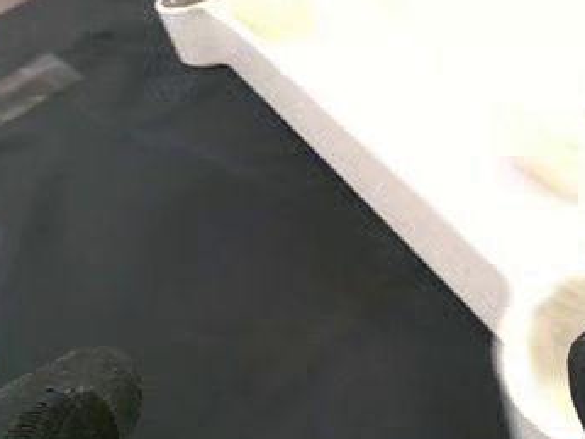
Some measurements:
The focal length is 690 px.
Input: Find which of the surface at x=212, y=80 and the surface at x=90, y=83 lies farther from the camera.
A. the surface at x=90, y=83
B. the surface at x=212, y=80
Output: A.
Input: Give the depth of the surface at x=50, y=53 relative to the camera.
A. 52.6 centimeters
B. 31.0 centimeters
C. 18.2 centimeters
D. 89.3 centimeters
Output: A.
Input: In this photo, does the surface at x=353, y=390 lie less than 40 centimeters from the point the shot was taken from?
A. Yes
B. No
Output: A.
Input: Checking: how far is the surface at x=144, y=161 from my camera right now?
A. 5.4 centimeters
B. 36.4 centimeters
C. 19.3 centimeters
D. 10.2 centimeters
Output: B.
